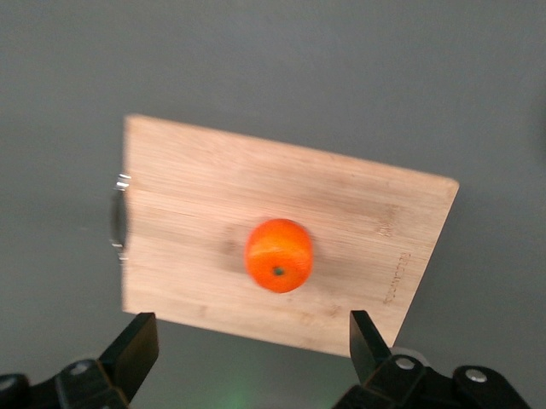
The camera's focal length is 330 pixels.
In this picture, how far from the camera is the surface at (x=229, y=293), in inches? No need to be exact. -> The surface at (x=229, y=293) sits about 15 inches away.
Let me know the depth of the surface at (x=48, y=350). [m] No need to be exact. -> Somewhere near 0.45 meters.
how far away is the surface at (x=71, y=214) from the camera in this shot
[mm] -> 373 millimeters.
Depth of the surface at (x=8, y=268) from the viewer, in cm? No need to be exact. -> Looks like 41 centimeters.
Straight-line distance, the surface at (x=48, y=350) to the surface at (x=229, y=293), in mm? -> I get 284 millimeters.
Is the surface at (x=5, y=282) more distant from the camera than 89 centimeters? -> no
